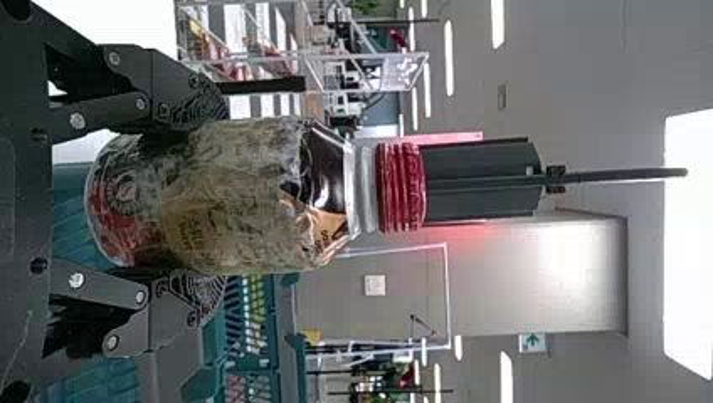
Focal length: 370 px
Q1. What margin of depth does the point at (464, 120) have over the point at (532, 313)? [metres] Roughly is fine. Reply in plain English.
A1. Depth difference is 3.0 m.

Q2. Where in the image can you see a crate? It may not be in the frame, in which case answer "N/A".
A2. (290, 353)

